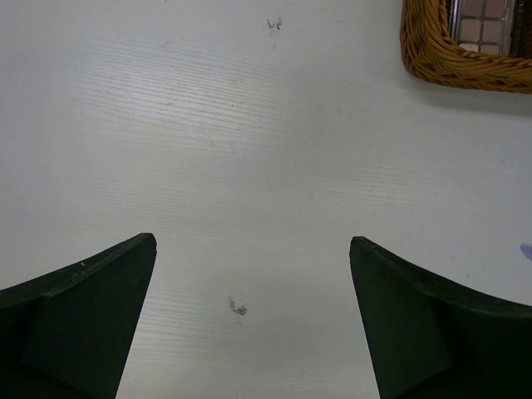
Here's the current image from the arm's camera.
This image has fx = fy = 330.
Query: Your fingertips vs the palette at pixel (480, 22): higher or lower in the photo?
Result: Lower
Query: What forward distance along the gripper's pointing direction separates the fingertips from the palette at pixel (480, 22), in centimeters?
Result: 23.2 cm
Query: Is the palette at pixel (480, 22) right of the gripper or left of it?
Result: Right
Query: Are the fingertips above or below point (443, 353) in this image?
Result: Above
